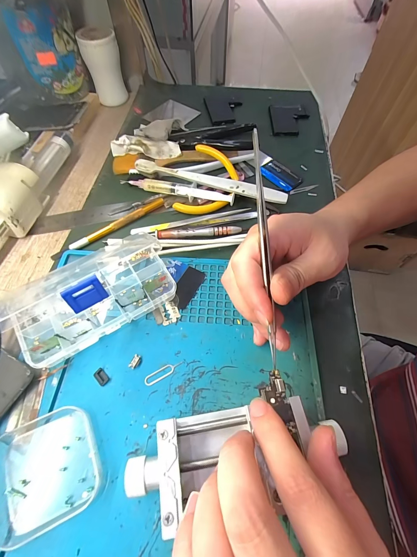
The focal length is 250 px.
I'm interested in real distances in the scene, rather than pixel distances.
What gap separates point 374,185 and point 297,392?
212 mm

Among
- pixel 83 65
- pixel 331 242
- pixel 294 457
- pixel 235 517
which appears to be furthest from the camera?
pixel 83 65

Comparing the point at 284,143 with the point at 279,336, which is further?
the point at 284,143

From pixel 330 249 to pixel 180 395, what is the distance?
0.159 meters

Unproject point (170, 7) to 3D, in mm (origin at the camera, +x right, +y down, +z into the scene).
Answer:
(-122, -854, 788)

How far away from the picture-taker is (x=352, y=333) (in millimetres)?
223

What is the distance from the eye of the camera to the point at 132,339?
218mm

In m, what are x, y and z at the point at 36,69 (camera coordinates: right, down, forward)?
(-0.230, -0.278, 0.332)

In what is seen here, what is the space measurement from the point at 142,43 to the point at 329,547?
22.71 inches

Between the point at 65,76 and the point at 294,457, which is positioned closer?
the point at 294,457

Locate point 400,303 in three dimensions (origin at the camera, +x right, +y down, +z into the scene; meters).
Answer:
(0.817, 0.107, 1.061)

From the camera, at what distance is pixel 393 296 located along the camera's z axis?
107.6 cm

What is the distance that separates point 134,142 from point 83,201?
0.108 m

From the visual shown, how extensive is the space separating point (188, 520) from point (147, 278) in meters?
0.176

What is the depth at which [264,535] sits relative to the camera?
91mm

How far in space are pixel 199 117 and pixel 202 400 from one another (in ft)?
1.296

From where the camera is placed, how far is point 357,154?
0.888 meters

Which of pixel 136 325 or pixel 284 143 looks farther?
pixel 284 143

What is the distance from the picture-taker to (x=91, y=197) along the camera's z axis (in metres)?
0.310

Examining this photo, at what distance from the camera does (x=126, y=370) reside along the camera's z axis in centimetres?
20.6

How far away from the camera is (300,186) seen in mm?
313

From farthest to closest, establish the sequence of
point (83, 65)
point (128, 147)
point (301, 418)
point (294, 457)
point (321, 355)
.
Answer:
point (83, 65) > point (128, 147) > point (321, 355) > point (301, 418) > point (294, 457)

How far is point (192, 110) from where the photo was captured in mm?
399
